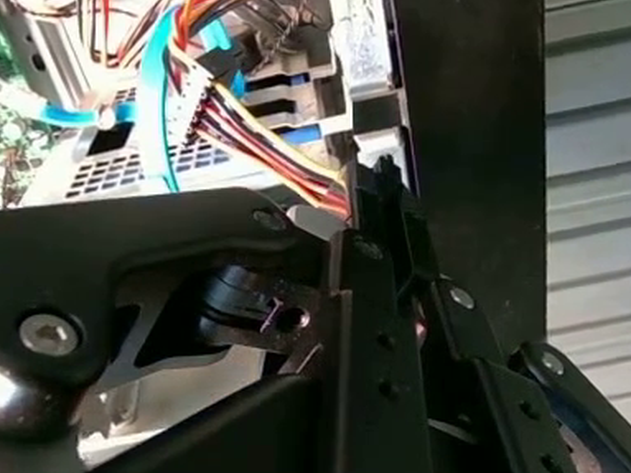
(1) Say whether the spot at pixel [224, 411] is located less than 20 cm from the camera that shot this.
Solution: Yep.
(2) Could you check which is nearer to the camera, the spot at pixel [523, 318] or the spot at pixel [569, 213]?
Solution: spot at pixel [523, 318]
(3) The spot at pixel [86, 280] is how far from the camera, in centimeters?
Solution: 8.3
